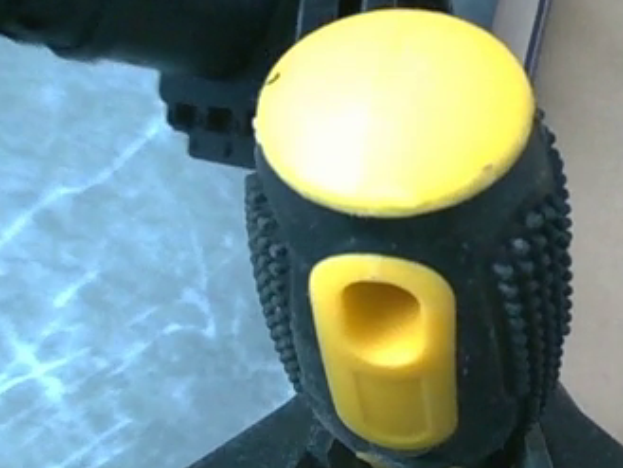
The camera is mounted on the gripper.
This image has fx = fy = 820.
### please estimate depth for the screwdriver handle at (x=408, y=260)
6.6 cm

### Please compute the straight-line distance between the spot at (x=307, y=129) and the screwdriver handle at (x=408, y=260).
1.3 cm

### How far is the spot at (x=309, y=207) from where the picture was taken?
6.6 cm

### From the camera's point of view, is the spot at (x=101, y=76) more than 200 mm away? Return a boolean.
True

